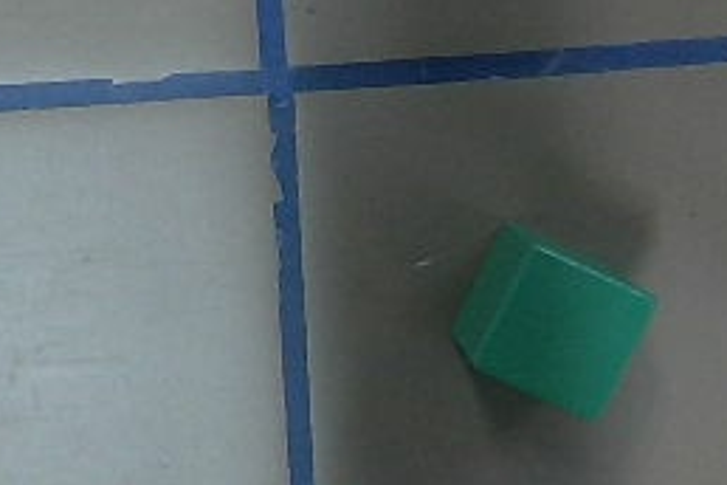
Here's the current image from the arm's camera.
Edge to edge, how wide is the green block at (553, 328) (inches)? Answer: Around 2.4 in, I'd say.
